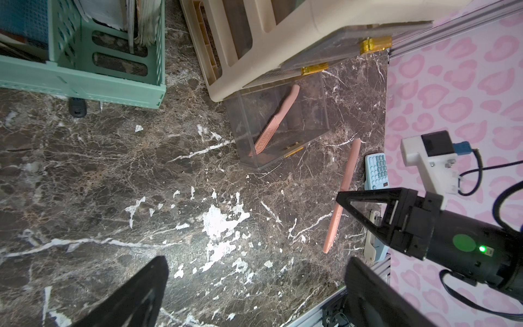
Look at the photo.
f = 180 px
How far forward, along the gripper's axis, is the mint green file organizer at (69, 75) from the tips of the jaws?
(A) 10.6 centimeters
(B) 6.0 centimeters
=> A
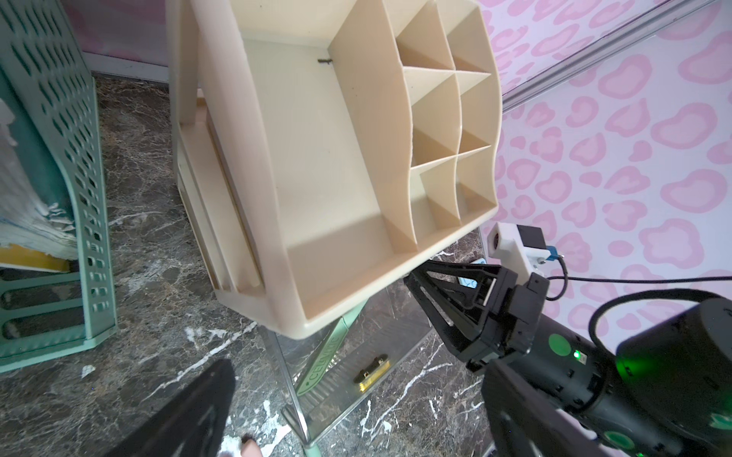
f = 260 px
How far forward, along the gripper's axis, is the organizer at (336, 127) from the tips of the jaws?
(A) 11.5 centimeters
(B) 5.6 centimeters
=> A
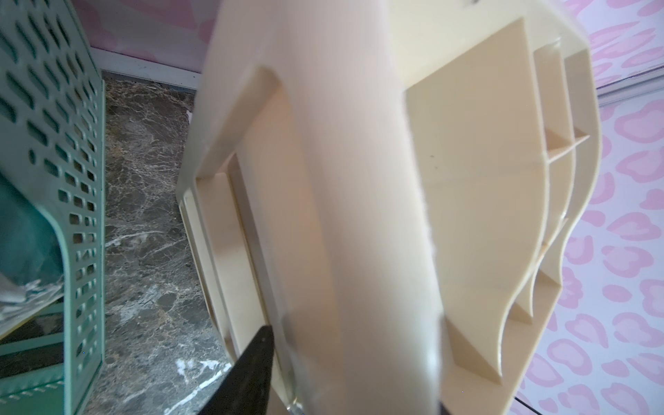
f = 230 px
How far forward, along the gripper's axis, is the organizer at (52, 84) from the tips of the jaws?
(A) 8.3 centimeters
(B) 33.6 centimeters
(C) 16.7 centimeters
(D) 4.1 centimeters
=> A
